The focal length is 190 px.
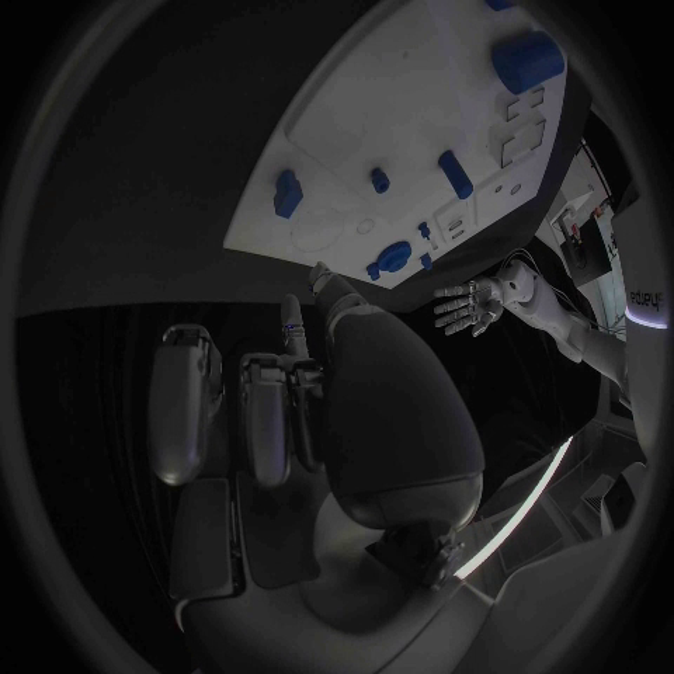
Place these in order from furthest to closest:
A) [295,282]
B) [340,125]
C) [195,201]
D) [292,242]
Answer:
[295,282]
[292,242]
[195,201]
[340,125]

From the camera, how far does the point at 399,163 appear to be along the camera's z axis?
0.426ft

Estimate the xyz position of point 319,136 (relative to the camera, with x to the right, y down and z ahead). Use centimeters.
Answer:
(-0.8, -10.6, 9.8)

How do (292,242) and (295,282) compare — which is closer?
(292,242)

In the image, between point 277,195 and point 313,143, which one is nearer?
point 313,143

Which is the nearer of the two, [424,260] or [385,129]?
[385,129]

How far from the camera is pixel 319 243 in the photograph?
22.1cm

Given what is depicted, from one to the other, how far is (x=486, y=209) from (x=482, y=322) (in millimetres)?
220

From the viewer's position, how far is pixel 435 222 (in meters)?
0.24

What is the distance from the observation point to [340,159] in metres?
0.12

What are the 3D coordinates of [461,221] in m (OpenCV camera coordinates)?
(0.208, -0.149, 0.241)

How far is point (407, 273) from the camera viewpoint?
0.40 meters

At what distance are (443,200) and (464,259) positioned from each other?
31.5 cm

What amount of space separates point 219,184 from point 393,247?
0.24 m

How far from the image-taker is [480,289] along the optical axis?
38.1 cm

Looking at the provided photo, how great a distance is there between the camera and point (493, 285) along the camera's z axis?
1.209ft

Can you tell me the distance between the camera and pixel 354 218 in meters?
0.20

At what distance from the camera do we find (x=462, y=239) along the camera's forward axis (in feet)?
1.04

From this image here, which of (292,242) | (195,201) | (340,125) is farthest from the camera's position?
(292,242)

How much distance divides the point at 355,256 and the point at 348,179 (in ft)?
0.46

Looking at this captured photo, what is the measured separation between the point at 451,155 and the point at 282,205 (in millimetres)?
154

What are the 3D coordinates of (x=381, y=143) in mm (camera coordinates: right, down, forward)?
(37, -117, 112)

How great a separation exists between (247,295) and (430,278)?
48.4cm
